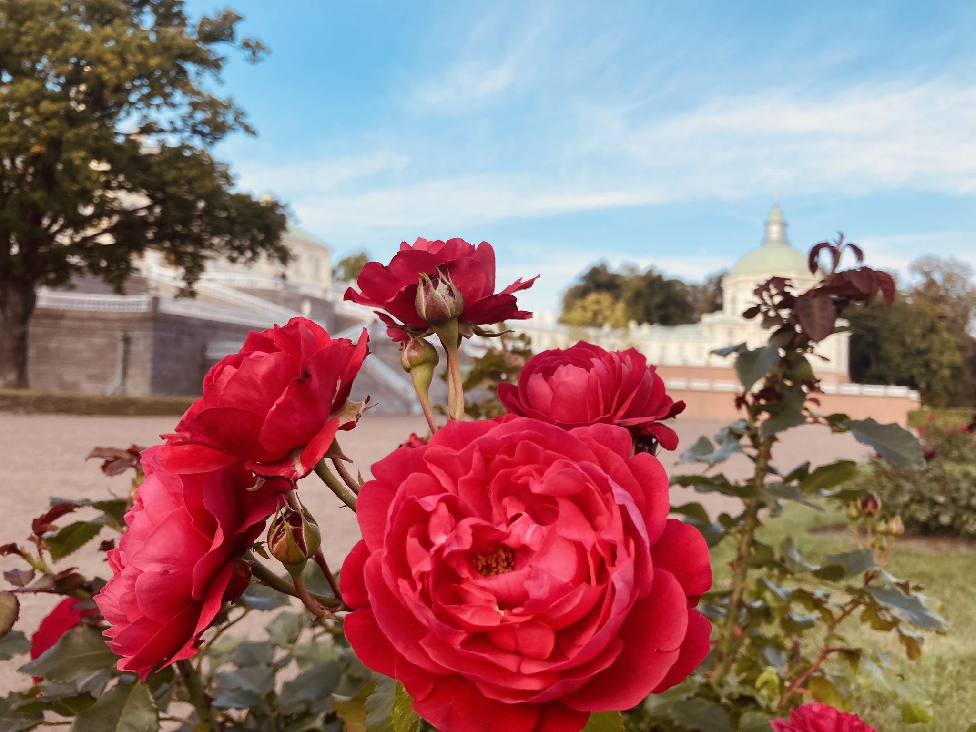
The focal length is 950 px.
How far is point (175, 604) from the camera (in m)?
0.348
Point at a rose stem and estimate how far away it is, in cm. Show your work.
Pixel: (452, 368)
Opposite edges: (447, 321), (458, 419)
Apparent size = sqrt((458 - 447)^2 + (419 - 321)^2) = 99 px
Actual size ≈ 3.7 cm
Distance from the camera = focal length * actual size / apparent size = 950 * 3.7 / 99 = 35.5 cm
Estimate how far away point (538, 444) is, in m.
0.348
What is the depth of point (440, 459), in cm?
34.7
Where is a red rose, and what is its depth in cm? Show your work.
Pixel: (180, 560)
Opposite edges: (120, 669), (233, 464)
Apparent size = sqrt((233 - 120)^2 + (669 - 464)^2) = 234 px
Actual size ≈ 8.6 cm
Distance from the camera = focal length * actual size / apparent size = 950 * 8.6 / 234 = 34.9 cm
